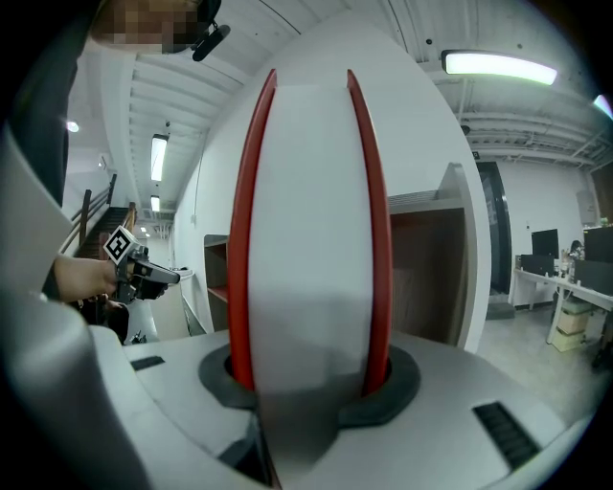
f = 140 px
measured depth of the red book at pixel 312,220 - 2.2 in.
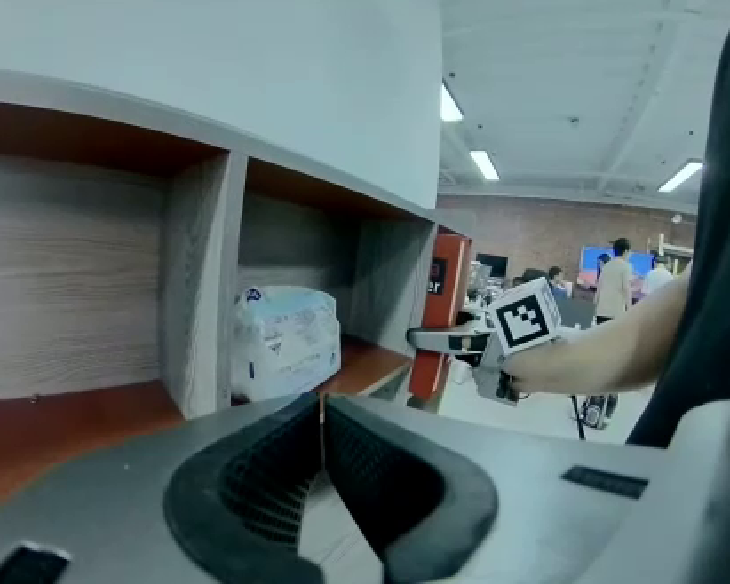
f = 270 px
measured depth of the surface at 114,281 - 6.7 in.
